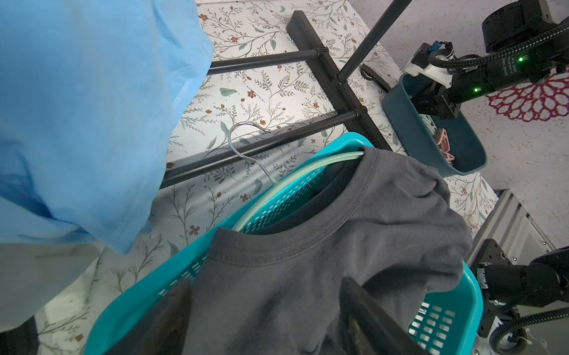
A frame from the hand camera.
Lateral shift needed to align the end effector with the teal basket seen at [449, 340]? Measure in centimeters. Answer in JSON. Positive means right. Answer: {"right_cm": 4.9}
